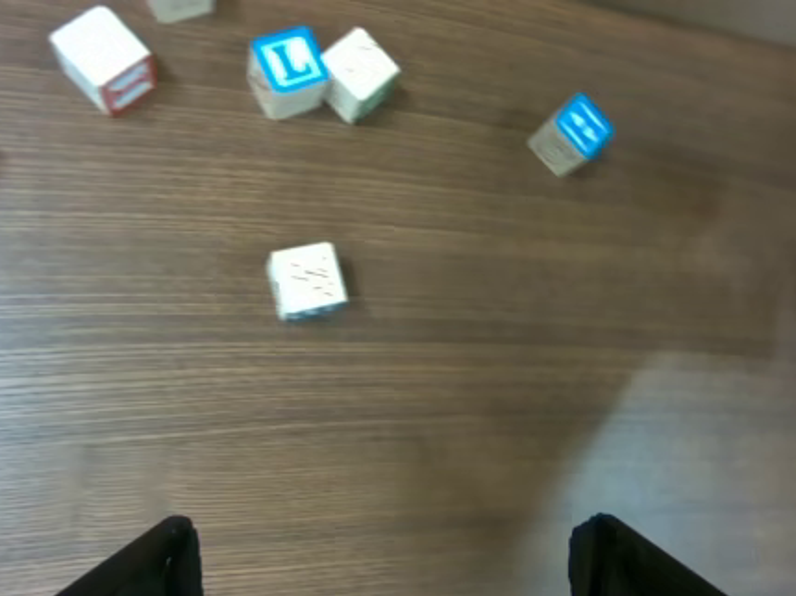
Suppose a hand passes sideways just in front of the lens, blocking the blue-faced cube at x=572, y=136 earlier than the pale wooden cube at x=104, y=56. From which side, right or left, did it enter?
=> right
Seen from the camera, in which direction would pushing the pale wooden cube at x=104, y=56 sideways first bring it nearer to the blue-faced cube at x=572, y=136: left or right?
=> right
